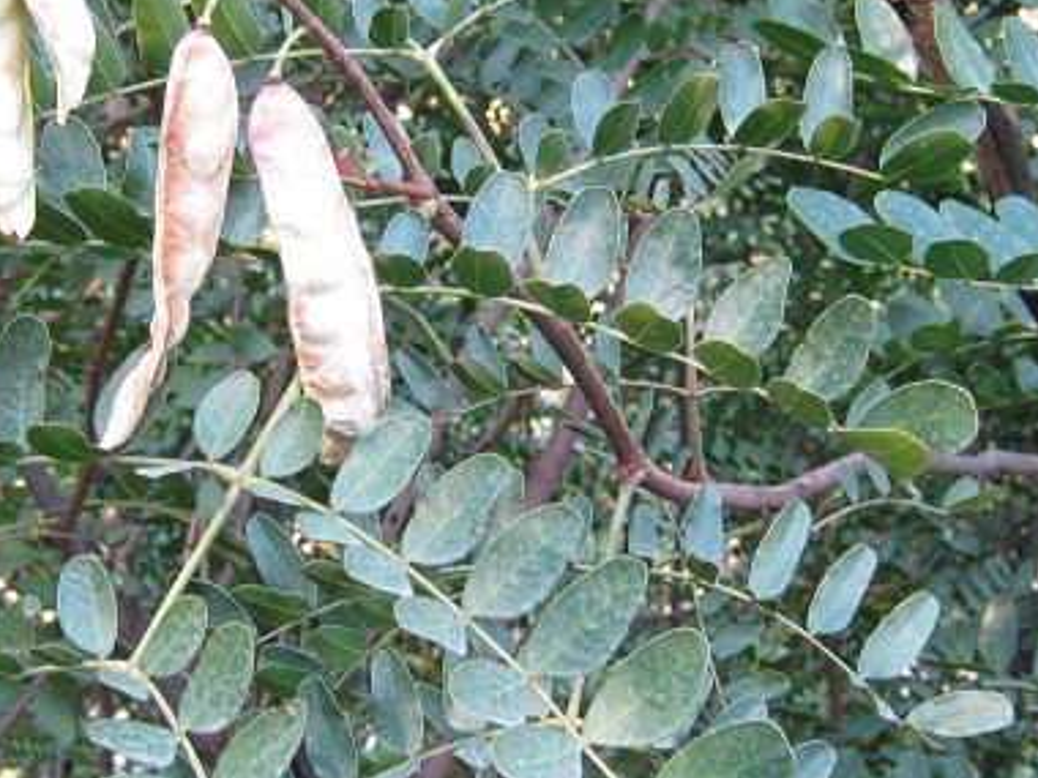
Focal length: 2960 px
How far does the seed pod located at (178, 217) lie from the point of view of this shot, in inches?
20.9 in
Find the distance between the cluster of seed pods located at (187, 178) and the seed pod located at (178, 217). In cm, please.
0.7 cm
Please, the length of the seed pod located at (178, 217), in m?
0.074 m
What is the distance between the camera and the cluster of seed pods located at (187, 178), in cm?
53.0 cm
